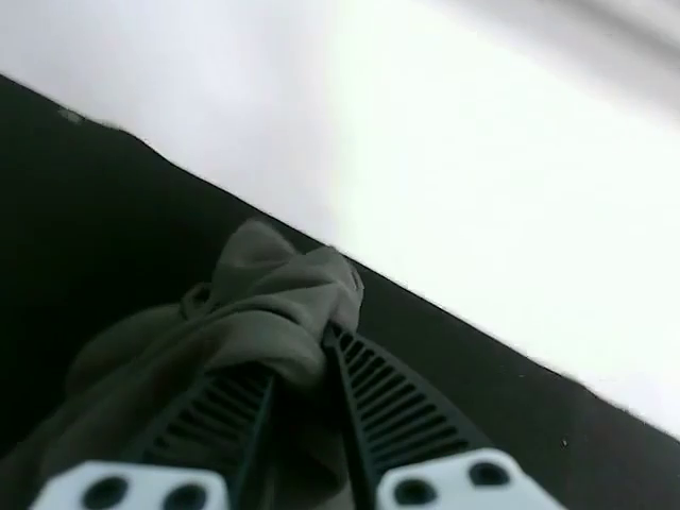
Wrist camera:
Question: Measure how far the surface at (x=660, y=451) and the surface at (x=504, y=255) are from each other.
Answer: 19.4 cm.

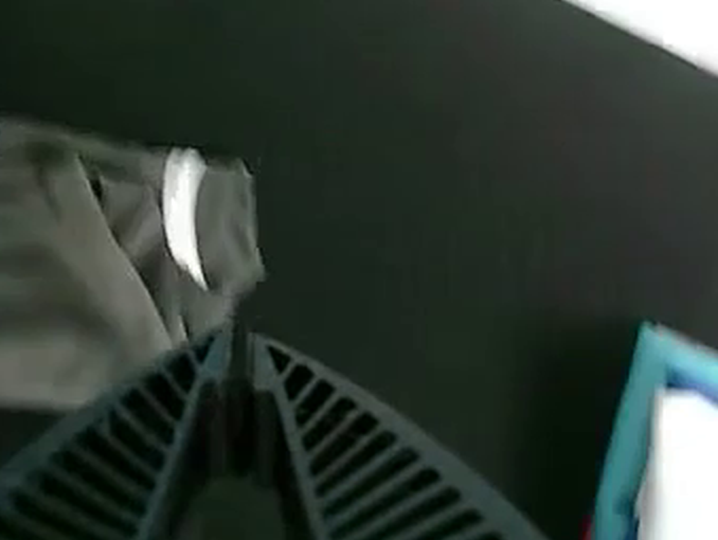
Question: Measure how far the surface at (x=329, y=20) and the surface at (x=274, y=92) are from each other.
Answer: 5.2 cm.

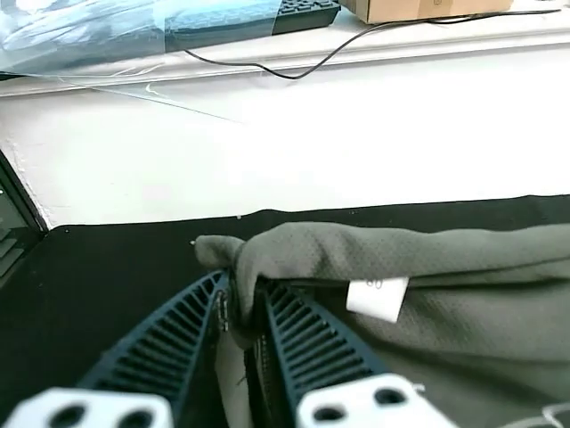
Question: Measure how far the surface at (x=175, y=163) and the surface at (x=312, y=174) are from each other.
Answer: 20.9 cm.

